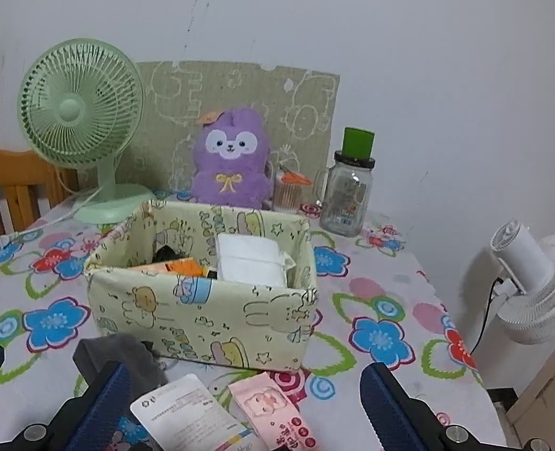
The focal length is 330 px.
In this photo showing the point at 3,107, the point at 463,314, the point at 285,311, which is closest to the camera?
the point at 285,311

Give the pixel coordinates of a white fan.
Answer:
(539, 280)

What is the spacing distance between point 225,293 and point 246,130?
0.417 metres

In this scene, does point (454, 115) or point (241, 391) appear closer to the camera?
point (241, 391)

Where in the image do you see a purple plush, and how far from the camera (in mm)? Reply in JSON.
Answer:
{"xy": [229, 159], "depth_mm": 555}

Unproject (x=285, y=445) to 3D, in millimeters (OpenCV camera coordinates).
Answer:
(10, 165, 207)

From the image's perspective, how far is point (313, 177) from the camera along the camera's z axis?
684 millimetres

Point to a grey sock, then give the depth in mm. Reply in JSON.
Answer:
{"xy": [125, 347], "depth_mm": 229}

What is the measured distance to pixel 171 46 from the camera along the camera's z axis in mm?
565

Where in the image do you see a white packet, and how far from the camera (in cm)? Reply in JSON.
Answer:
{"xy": [203, 439], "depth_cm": 19.5}

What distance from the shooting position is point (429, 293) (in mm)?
448

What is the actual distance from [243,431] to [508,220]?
0.827 metres

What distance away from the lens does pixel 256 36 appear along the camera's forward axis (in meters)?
0.565

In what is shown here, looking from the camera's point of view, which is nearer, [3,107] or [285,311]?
[285,311]

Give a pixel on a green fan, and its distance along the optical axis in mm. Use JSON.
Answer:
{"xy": [84, 118], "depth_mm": 407}

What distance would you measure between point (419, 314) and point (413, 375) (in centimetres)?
11.6

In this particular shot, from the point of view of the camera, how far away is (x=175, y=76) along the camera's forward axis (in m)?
0.593

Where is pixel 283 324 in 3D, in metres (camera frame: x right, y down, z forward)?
(0.005, 0.079, 0.253)

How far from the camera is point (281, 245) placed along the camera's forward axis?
0.386 meters

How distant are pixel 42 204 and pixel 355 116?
77.5 cm

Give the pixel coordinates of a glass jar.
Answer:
(348, 191)

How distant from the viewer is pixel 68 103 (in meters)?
0.385

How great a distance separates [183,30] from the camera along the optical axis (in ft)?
1.813
